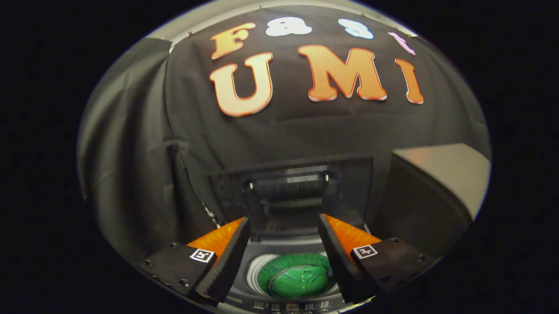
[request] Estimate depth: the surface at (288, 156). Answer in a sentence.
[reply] The distance from the camera to the surface at (288, 156) is 25.1 inches.
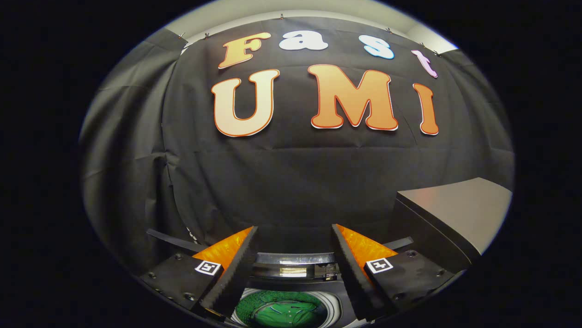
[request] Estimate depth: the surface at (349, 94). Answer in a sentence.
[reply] The distance from the camera to the surface at (349, 94) is 20.5 inches.
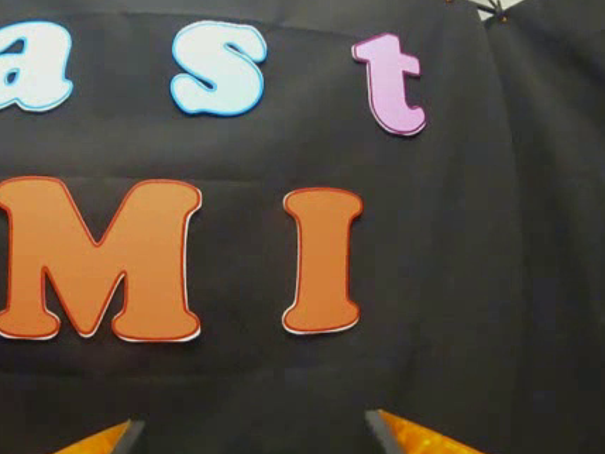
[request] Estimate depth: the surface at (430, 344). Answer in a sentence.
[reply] The distance from the camera to the surface at (430, 344) is 43.0 inches.
